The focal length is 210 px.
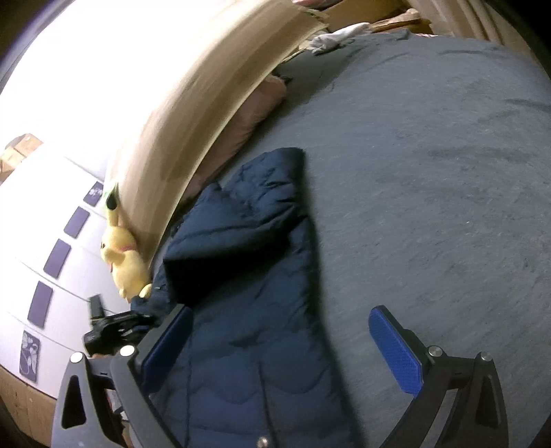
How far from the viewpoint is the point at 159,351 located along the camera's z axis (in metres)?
0.069

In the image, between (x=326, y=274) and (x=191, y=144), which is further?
(x=191, y=144)

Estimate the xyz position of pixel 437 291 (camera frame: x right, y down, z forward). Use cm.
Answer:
(10.9, 3.4, 11.0)

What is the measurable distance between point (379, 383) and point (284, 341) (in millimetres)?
86

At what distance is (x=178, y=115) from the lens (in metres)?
0.452

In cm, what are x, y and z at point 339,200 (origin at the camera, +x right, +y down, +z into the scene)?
(6.5, -4.3, 21.2)

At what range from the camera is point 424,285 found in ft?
0.391

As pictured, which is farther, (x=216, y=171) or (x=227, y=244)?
(x=216, y=171)

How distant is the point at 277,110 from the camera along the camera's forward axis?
507 mm

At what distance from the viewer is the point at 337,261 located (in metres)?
0.182

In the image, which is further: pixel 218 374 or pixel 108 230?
pixel 108 230

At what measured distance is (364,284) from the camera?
154mm

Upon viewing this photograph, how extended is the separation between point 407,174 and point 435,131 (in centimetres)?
6.9

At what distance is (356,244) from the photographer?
17.5 cm

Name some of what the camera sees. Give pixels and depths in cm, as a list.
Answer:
- beige headboard (206, 110): 45.6 cm
- brownish pillow (255, 107): 52.0 cm
- yellow plush toy (124, 258): 59.5 cm
- jacket (248, 282): 23.7 cm

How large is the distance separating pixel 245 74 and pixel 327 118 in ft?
0.931

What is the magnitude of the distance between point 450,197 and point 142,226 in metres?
0.861

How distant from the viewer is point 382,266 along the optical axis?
0.150 m
